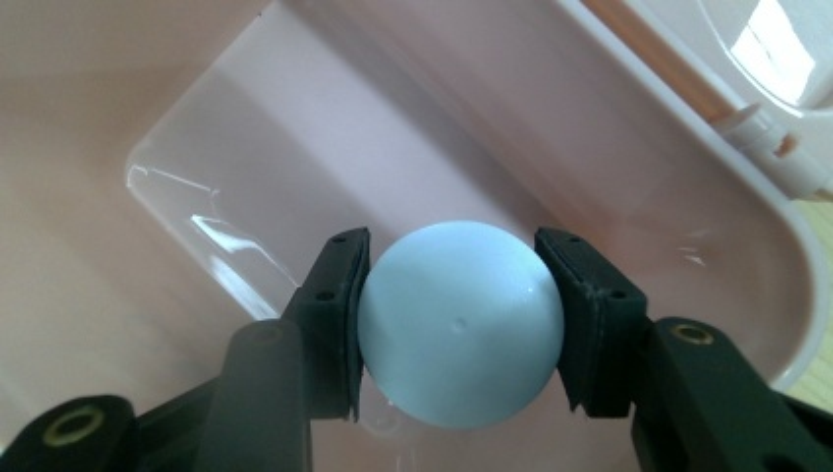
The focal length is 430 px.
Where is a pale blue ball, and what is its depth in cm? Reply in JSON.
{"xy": [460, 311], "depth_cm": 8.0}
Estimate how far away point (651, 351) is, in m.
0.068
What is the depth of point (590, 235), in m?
0.208
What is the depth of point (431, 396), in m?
0.081
